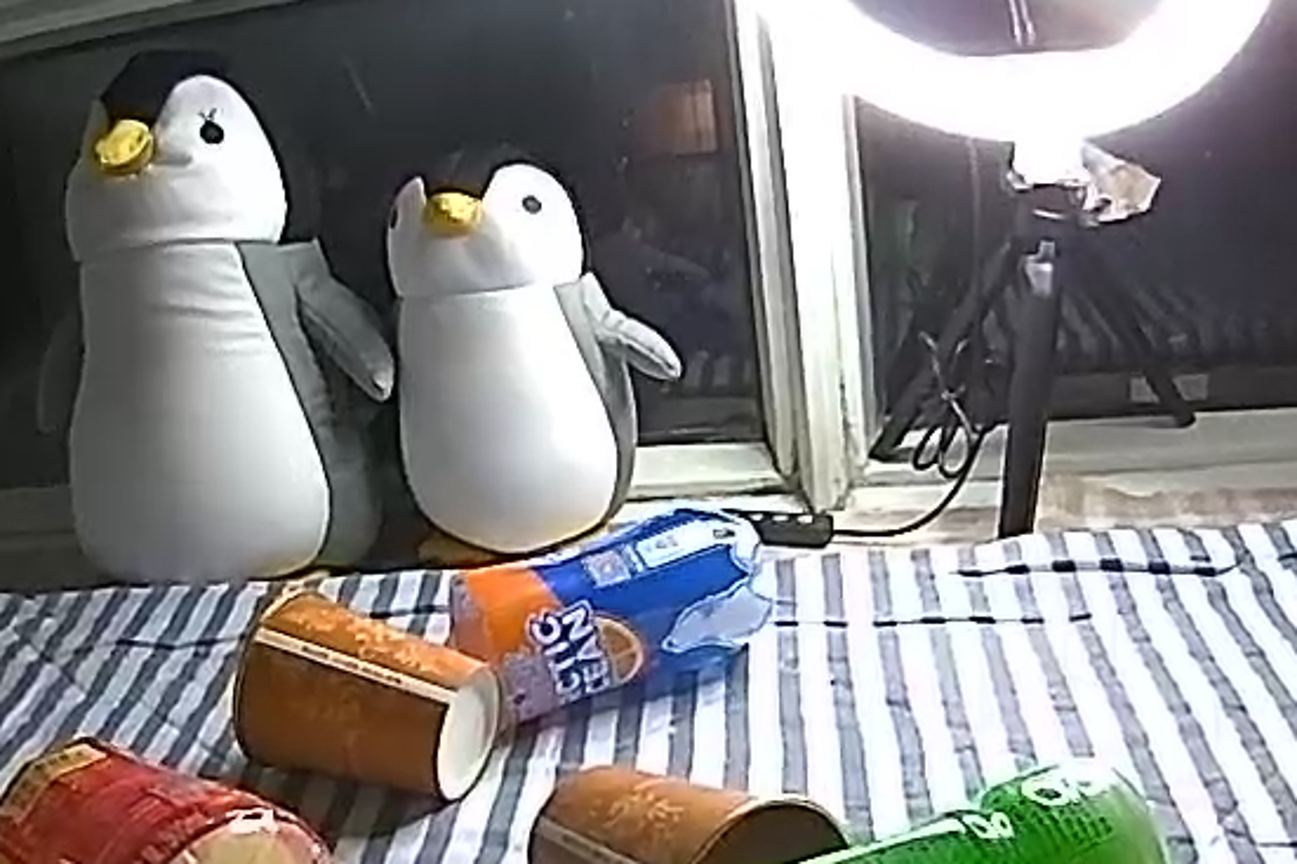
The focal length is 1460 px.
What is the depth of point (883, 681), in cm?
60.8
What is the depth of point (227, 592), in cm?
76.1
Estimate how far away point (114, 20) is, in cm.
81.5
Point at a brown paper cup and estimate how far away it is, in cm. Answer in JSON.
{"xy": [657, 858], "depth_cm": 40.4}
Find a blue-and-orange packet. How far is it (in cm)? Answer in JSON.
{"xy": [610, 634], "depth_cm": 59.9}
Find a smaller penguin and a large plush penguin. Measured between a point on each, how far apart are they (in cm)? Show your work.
Smaller penguin: at (516, 375), depth ≈ 76.3 cm
Large plush penguin: at (198, 340), depth ≈ 75.7 cm
Gap in the image plane ≈ 17.3 cm
Depth gap = 76.3 - 75.7 = 0.6 cm
Straight-line distance = sqrt(gap in the image plane^2 + depth gap^2) = sqrt(17.3^2 + 0.6^2) = 17.3 cm
